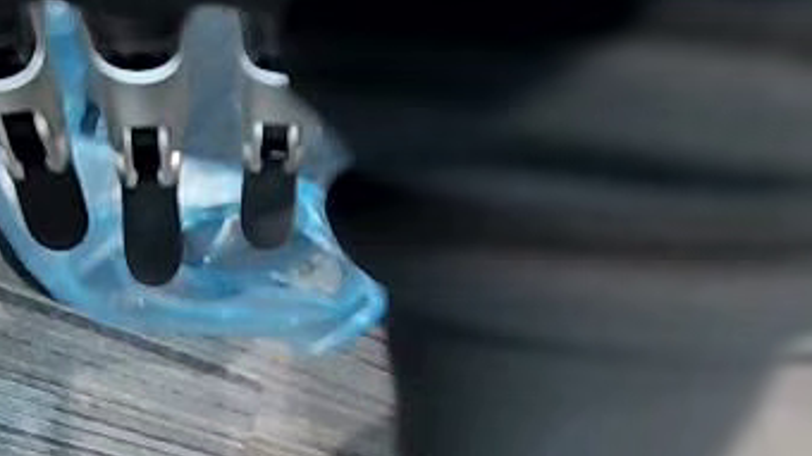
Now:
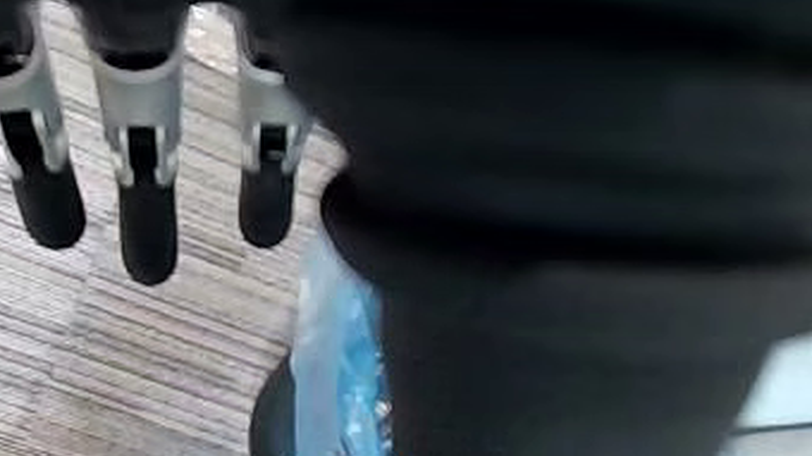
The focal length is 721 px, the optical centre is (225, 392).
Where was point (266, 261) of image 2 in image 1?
hidden
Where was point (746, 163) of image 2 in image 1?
on the gripper
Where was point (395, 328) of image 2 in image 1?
on the gripper
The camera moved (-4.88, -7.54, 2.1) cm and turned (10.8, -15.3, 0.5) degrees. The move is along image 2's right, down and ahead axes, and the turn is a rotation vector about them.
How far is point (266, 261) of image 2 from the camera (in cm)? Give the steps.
In image 1: hidden, so can't triangulate
Depth ≈ 62.3 cm
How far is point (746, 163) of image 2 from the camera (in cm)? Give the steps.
In image 1: it moves with the camera, so can't triangulate
Depth ≈ 4.8 cm
